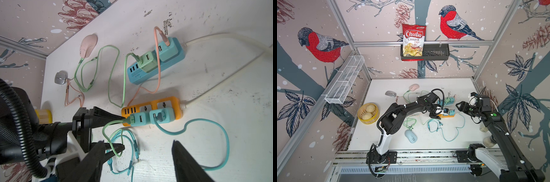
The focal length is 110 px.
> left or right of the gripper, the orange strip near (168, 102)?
Right
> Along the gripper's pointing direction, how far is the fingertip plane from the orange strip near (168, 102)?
~14.2 cm
